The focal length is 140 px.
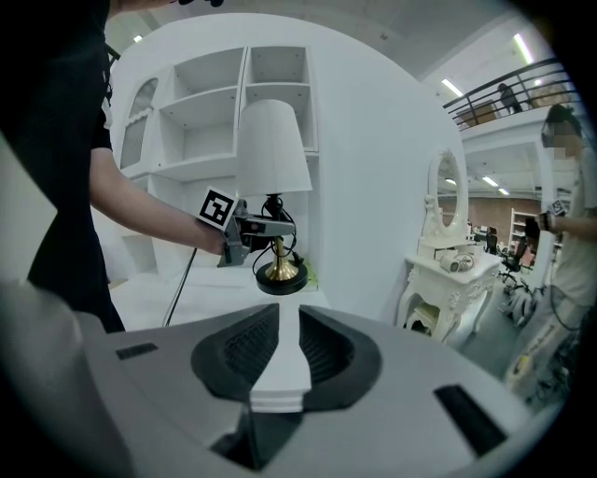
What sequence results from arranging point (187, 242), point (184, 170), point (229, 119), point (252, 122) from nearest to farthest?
1. point (252, 122)
2. point (187, 242)
3. point (184, 170)
4. point (229, 119)

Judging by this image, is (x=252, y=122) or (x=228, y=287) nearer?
(x=252, y=122)

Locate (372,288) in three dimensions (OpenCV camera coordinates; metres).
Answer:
(0.520, 0.350, 0.876)

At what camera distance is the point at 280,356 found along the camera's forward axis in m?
0.26

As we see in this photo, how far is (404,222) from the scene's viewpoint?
32.13 inches

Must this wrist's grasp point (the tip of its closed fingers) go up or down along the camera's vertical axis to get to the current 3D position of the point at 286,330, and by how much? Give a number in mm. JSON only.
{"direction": "down", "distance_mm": 196}

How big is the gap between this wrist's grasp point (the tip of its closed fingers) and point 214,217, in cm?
21.5

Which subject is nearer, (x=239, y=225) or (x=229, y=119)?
(x=239, y=225)

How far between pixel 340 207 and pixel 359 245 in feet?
0.84

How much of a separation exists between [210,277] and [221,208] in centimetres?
50.9

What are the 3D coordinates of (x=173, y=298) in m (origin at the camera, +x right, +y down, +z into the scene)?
(-0.469, 0.232, 0.410)

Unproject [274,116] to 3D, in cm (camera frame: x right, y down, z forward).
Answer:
(-4.1, -22.1, 20.9)

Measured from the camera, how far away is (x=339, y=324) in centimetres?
7.5

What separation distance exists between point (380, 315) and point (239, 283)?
1.07 m

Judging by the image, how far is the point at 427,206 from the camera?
0.81 metres

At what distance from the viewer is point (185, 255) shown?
0.65 m

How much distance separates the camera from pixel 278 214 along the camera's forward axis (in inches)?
12.14

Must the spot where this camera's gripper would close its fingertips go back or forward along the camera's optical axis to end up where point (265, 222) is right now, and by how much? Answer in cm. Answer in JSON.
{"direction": "forward", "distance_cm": 15.9}

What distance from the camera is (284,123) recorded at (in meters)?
0.22

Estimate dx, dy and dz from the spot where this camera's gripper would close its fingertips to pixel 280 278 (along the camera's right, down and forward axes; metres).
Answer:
(-0.034, 0.047, 0.224)

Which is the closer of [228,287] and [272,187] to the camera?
[272,187]

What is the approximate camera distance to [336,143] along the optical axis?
664 millimetres

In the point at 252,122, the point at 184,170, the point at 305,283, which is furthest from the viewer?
the point at 184,170

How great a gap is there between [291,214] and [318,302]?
44.7 centimetres

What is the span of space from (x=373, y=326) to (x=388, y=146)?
1034 mm

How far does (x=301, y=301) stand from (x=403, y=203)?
87.9 centimetres

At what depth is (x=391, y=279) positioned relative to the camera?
0.89 meters
